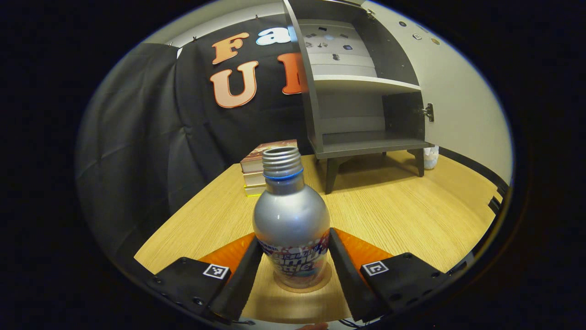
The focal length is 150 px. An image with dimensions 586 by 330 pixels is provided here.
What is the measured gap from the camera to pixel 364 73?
473 mm

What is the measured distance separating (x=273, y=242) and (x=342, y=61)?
0.740 m

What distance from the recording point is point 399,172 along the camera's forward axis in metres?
0.417

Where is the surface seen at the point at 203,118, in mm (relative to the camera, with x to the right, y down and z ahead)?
(-564, -349, 772)

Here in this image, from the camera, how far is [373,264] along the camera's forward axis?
0.206ft

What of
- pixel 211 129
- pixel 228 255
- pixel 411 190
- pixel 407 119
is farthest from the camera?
pixel 211 129

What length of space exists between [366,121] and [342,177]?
0.980 ft

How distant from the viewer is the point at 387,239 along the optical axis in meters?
0.194

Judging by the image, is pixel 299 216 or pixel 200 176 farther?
pixel 200 176

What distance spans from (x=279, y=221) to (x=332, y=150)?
0.877ft

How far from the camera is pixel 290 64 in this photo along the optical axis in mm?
602

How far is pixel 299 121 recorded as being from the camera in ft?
2.378

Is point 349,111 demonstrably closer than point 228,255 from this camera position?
No

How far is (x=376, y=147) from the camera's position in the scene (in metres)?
0.308

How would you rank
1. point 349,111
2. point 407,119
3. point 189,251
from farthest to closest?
point 349,111
point 407,119
point 189,251

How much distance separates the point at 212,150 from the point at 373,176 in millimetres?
908

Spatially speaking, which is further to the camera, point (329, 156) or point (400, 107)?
point (400, 107)

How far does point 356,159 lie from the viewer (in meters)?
0.583

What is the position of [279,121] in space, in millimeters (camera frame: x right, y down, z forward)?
(-65, -271, 740)

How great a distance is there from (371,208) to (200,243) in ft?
1.317

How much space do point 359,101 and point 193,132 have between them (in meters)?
0.949

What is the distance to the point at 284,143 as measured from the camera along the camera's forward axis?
0.589 meters

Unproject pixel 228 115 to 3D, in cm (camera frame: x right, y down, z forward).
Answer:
(-36.8, -34.1, 75.0)
